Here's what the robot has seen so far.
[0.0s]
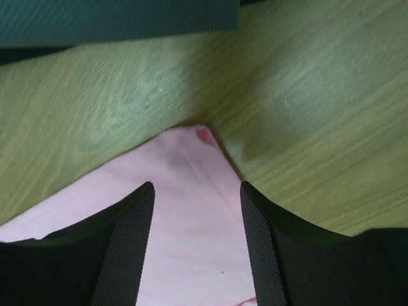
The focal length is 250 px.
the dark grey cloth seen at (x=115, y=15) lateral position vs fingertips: 0.9 inches to the left
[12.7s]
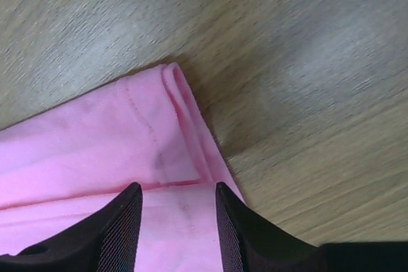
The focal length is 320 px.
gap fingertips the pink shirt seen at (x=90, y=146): 2.2 inches
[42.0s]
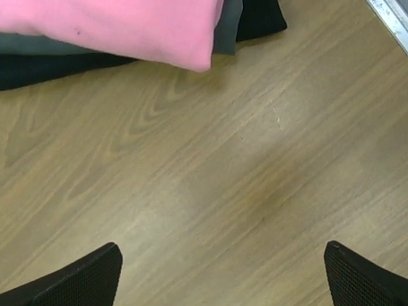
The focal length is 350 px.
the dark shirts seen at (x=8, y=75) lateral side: left
